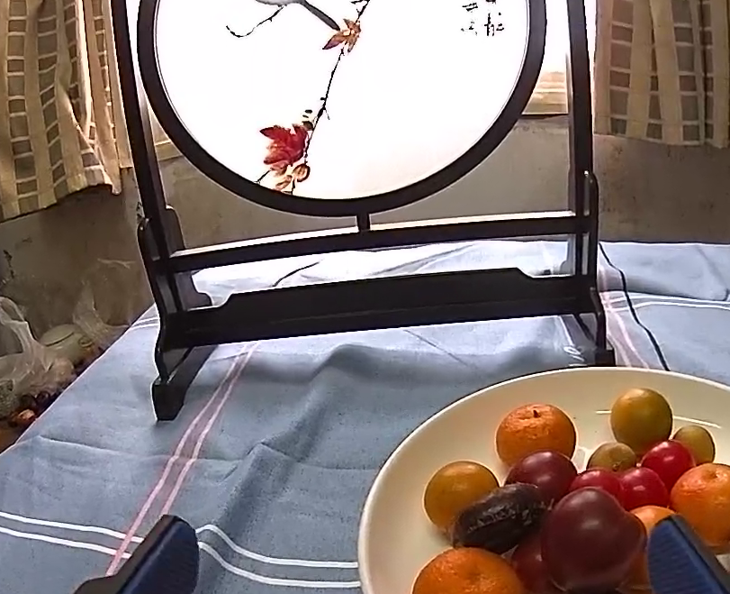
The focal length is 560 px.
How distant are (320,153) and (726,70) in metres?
0.810

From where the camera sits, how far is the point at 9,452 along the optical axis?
0.359 m

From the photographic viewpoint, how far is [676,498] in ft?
0.699

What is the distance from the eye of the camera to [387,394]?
395 millimetres

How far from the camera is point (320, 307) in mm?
446

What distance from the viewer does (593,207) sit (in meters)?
0.382

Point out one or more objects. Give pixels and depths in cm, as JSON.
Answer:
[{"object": "bird painting", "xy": [354, 73], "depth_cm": 38.0}, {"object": "large dark red plum", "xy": [592, 539], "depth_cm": 17.0}]

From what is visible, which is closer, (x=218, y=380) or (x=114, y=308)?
(x=218, y=380)

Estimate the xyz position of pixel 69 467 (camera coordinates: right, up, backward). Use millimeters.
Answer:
(-214, -113, -342)

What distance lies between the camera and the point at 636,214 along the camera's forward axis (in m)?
1.043

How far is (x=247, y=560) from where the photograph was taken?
257 mm

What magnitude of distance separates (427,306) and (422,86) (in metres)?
0.170

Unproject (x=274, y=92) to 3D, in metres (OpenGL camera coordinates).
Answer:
(-0.068, 0.151, -0.384)

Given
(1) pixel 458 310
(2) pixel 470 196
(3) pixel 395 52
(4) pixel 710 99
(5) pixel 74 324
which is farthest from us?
(5) pixel 74 324

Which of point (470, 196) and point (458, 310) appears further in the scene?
point (470, 196)

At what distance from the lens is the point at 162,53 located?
36.8 cm

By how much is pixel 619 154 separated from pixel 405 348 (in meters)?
0.802

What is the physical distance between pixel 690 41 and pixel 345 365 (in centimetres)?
81.3
